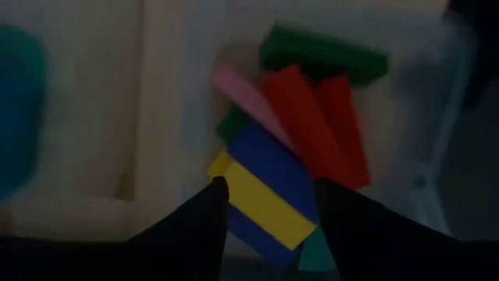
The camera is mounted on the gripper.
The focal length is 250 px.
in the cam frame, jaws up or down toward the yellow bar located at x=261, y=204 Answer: Down.
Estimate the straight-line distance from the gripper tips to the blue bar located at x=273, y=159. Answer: 4.6 centimeters.
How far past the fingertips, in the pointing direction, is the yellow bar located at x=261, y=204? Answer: 4.3 centimeters.
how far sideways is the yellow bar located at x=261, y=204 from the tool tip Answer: 0.4 centimeters left.
